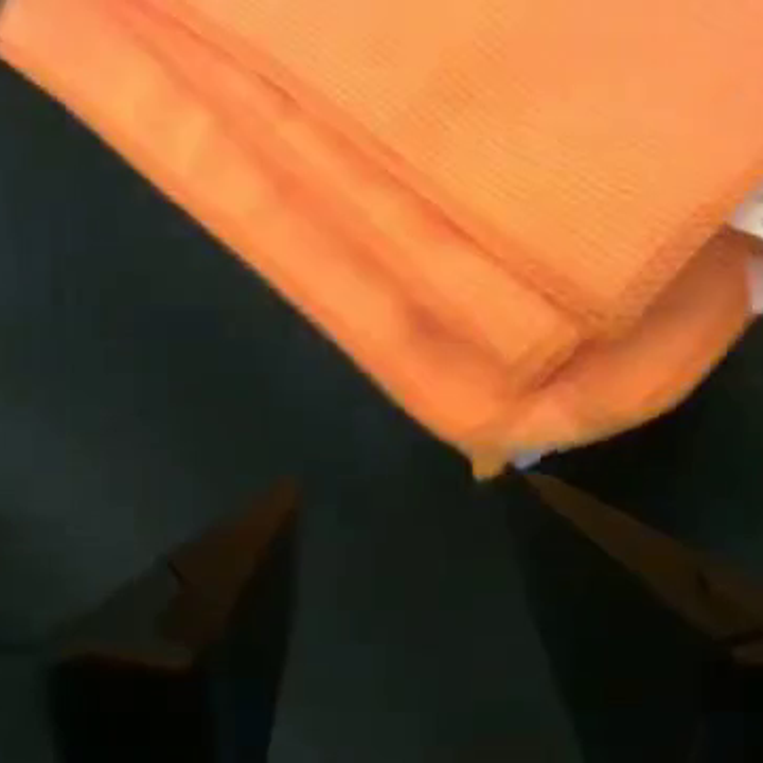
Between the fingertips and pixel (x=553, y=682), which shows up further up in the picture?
The fingertips are further up in the picture.

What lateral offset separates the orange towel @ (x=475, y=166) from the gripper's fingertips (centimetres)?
That's 1.8 cm to the right.

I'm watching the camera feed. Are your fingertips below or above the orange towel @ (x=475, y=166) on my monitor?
In the image, the fingertips are below the orange towel @ (x=475, y=166).

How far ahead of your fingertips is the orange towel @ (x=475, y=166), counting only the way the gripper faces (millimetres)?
Roughly 56 mm ahead of the tips.

